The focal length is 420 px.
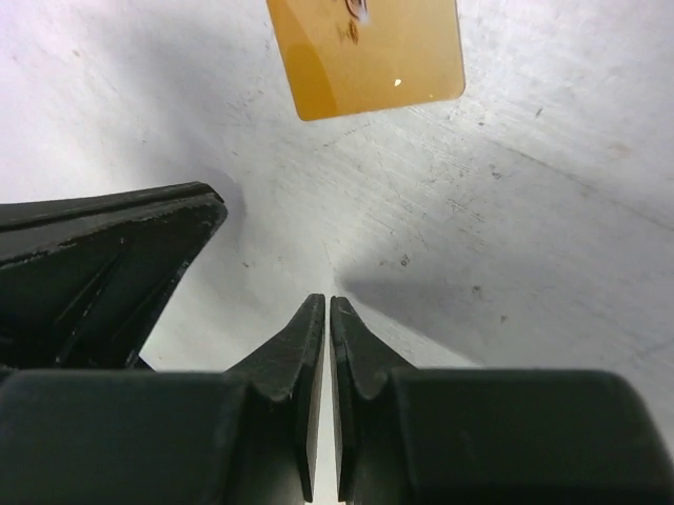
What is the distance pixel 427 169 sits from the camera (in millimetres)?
112

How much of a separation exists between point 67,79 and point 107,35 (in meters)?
0.055

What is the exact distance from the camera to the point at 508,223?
106 millimetres

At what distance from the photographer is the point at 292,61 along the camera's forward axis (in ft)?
0.396

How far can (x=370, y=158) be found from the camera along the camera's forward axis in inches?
4.79

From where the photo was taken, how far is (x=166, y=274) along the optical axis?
15.7 centimetres

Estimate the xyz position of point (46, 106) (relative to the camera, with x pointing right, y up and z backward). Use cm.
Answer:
(-16.5, 8.3, -23.5)

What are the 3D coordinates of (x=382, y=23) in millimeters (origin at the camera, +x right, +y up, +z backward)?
(12, 55, -100)

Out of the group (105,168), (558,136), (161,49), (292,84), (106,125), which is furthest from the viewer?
(105,168)

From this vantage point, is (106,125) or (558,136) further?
(106,125)

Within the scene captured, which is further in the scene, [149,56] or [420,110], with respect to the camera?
[149,56]

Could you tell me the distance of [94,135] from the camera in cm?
21.8

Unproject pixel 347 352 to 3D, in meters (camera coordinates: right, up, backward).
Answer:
(0.003, -0.022, -0.092)

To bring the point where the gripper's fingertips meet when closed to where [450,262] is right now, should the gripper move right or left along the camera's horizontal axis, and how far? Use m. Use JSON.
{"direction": "right", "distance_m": 0.037}

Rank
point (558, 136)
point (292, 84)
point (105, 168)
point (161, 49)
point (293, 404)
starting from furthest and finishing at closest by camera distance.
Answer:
point (105, 168) → point (161, 49) → point (292, 84) → point (558, 136) → point (293, 404)

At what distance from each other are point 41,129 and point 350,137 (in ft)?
0.767

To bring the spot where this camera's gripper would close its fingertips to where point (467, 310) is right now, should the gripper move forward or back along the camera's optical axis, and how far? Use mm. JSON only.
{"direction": "back", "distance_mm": 22}

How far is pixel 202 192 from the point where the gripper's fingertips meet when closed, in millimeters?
64

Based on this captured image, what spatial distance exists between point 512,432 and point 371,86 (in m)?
0.098

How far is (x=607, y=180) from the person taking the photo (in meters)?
0.088

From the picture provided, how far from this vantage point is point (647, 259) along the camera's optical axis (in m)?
0.091

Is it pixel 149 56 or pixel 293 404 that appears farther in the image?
pixel 149 56

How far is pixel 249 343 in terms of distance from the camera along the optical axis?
0.228 meters

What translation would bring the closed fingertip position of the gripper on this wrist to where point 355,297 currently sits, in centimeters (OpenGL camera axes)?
(1.1, 0.1, -0.7)

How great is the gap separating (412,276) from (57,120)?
0.742 ft

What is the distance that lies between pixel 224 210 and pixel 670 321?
14.2 centimetres

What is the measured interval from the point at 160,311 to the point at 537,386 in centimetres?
14.8
